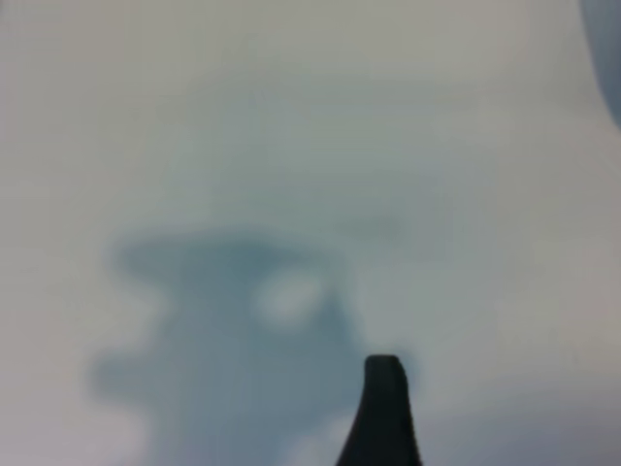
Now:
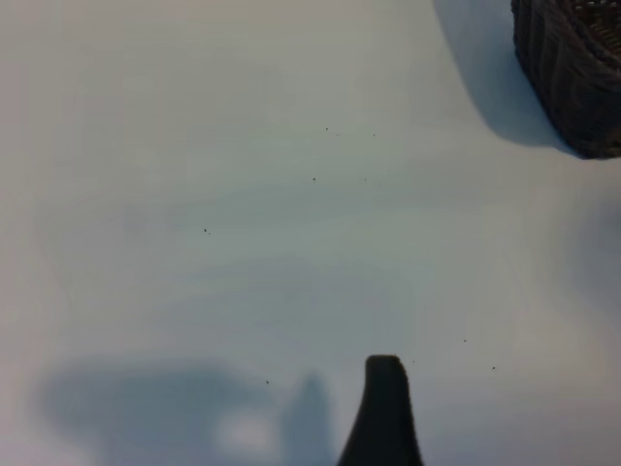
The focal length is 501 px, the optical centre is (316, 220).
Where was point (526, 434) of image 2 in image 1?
out of view
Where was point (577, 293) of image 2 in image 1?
out of view
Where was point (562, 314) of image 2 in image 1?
out of view
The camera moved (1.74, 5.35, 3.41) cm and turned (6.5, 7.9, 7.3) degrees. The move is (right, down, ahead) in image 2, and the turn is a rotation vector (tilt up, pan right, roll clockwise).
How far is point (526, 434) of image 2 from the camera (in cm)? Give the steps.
Same point in image 1: out of view, so can't triangulate
Estimated depth ≈ 25.4 cm
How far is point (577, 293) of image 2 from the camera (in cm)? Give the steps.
Same point in image 1: out of view, so can't triangulate
Estimated depth ≈ 29.3 cm
